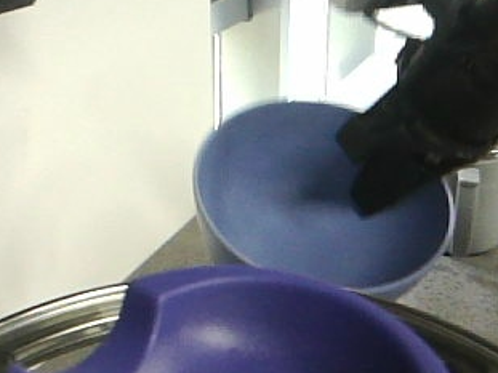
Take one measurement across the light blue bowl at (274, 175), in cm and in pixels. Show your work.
Actual size ≈ 15.8 cm
Edge pixels: (196, 166), (453, 222)
Size in the image = √((453 - 196)² + (222 - 166)²) = 263 px
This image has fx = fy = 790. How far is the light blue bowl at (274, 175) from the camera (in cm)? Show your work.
Distance from the camera = focal length × actual size / size in the image = 790 × 15.8 / 263 = 47.5 cm
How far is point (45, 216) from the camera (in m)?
0.621
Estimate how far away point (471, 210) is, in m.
0.765
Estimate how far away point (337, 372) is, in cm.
10.4
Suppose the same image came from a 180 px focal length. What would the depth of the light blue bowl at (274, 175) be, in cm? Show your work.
Distance from the camera = focal length × actual size / size in the image = 180 × 15.8 / 263 = 10.8 cm
